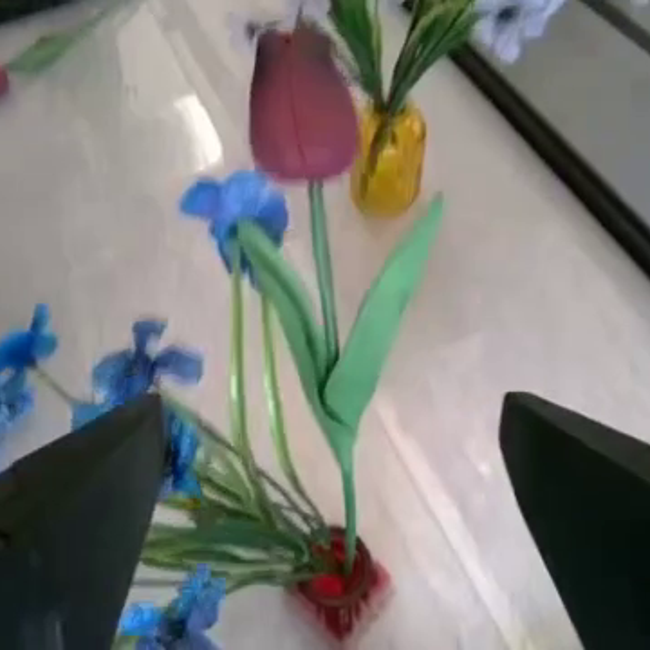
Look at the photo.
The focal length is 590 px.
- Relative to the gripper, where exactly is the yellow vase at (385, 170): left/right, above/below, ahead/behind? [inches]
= right: 2.9, then up: 0.3, then forward: 15.7
